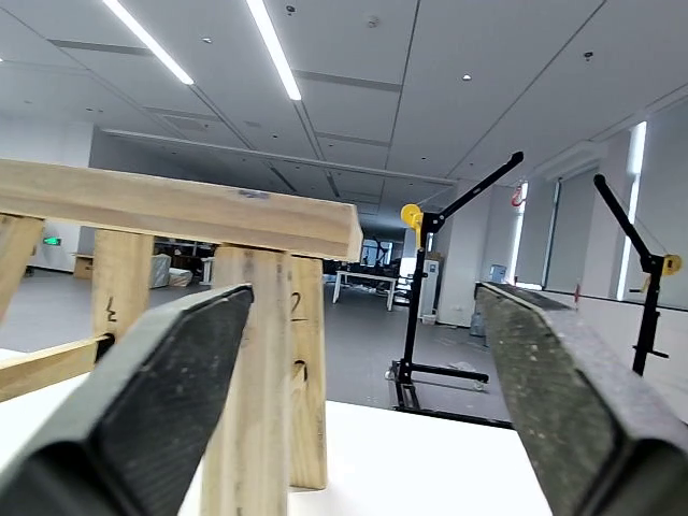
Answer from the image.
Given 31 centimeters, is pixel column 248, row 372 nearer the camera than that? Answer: Yes
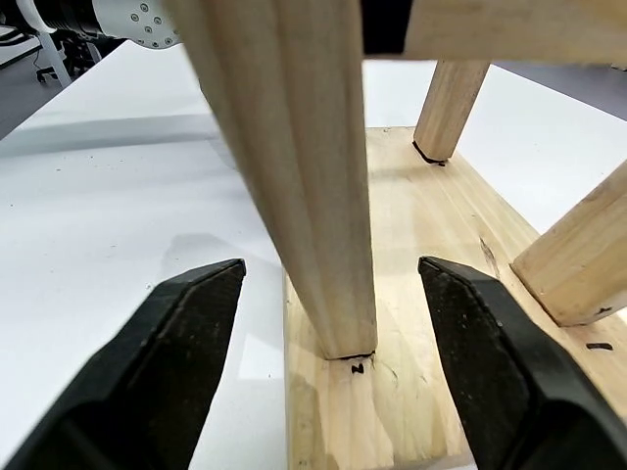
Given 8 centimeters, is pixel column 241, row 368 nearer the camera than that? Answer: No
